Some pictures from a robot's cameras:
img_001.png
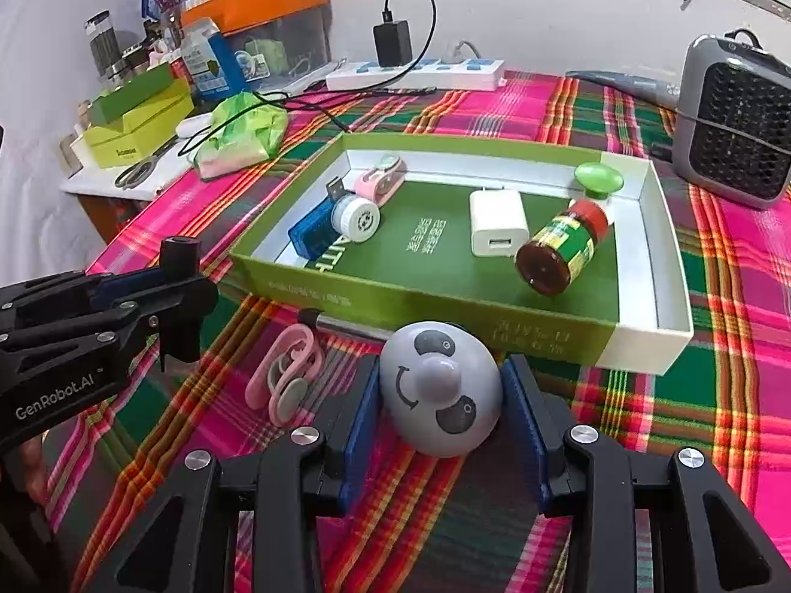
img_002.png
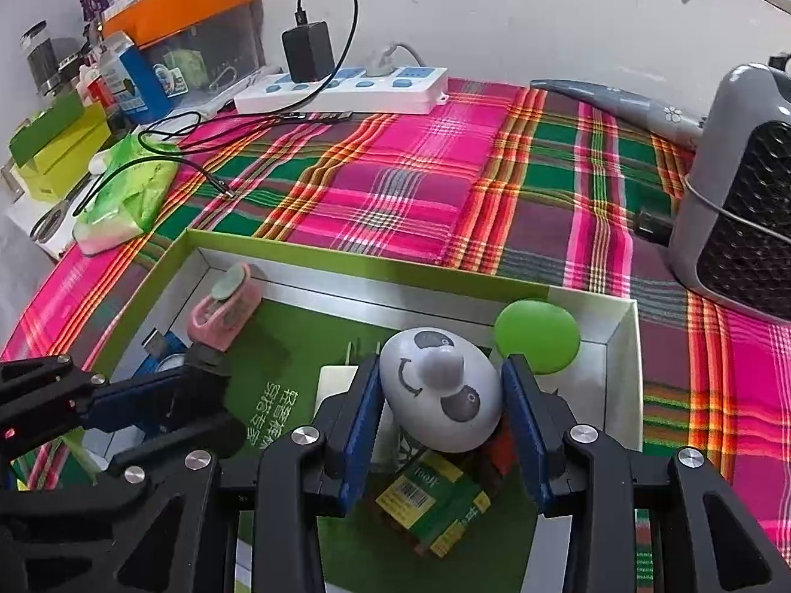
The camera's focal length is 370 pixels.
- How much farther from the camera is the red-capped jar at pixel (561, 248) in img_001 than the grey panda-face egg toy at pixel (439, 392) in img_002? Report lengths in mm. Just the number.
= 71
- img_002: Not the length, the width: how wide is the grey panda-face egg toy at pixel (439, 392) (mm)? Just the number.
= 36
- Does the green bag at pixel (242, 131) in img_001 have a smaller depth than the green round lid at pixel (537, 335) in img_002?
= no
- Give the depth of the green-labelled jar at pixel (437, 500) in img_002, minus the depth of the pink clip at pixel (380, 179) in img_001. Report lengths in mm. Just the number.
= -150
